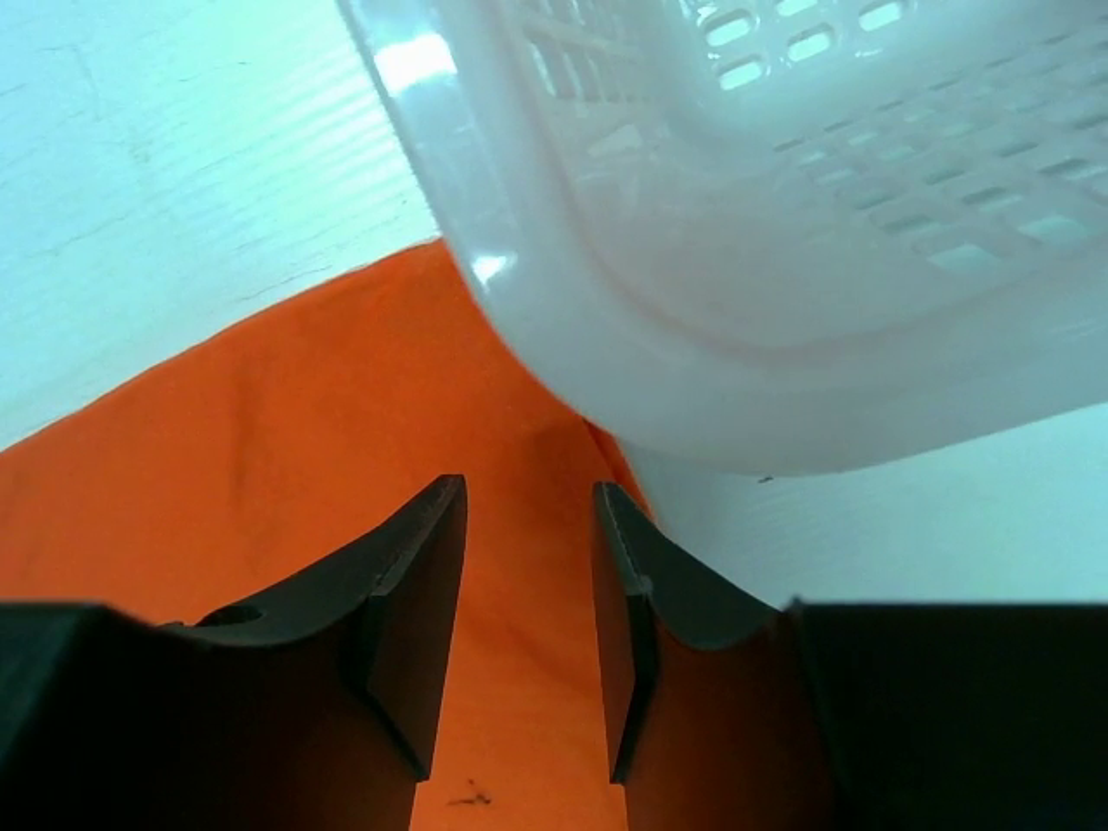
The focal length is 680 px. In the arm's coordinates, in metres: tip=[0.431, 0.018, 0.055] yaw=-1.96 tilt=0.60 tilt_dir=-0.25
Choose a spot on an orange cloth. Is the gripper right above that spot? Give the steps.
Orange cloth: at (267, 445)
Spot straight below the gripper: (545, 444)
Error right in the image ≈ -0.081 m
Error up in the image ≈ -0.004 m
Image right, in the arm's axes = (cos(yaw), sin(yaw)) = (cos(-1.96), sin(-1.96)) = (-0.379, -0.925)
Image up, in the arm's axes = (-sin(yaw), cos(yaw)) = (0.925, -0.379)
Move = error right × image right + error up × image up = -0.081 × (-0.379, -0.925) + (-0.004) × (0.925, -0.379) = (0.027, 0.076) m
Goal = tip + move = (0.431, 0.018) + (0.027, 0.076) = (0.458, 0.094) m
Distance to move = √(0.027² + 0.076²) = 0.081 m
Lined up (within 0.02 m)? 0.081 ≥ 0.02, so no
